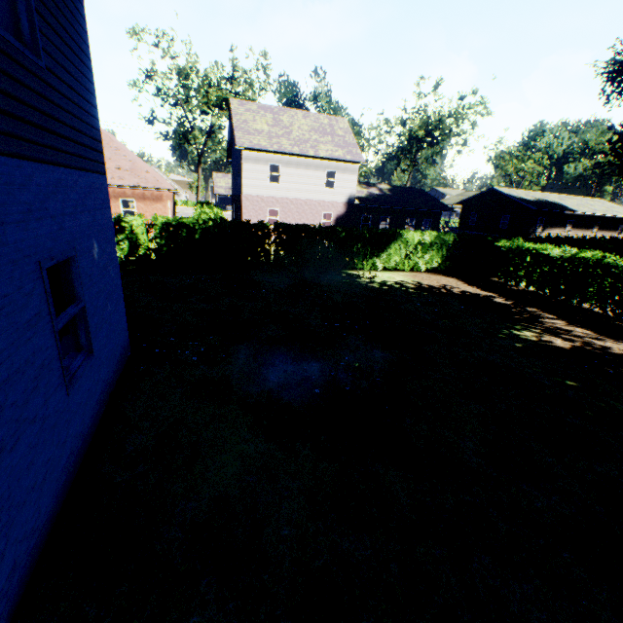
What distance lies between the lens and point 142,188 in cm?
2314

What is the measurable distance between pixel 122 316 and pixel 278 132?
25492 mm

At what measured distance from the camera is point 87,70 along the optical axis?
477 cm

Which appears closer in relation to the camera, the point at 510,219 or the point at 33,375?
the point at 33,375

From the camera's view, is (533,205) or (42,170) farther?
(533,205)

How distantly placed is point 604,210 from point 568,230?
14.9 ft

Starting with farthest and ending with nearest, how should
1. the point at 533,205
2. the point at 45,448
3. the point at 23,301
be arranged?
the point at 533,205 > the point at 45,448 > the point at 23,301

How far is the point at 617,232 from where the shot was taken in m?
43.8

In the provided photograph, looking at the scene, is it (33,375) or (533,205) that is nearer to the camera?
(33,375)

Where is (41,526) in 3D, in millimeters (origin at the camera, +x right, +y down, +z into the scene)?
(-2593, 2060, 2990)

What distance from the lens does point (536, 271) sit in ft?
46.3

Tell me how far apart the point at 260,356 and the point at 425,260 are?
43.6 feet

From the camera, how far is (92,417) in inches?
174

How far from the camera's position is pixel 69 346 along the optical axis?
6.15 m

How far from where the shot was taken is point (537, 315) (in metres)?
11.4

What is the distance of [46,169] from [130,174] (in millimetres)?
24296

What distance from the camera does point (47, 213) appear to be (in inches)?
132

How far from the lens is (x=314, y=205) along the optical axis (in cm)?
2778

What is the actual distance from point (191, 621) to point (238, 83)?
44.8m

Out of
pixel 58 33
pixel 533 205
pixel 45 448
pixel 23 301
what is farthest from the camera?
pixel 533 205

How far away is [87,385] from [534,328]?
11.8 m

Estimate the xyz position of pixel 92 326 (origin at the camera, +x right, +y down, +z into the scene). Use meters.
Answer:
(-3.20, 0.22, 4.57)

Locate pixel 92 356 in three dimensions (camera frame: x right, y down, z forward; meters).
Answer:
(-3.14, 0.65, 4.48)
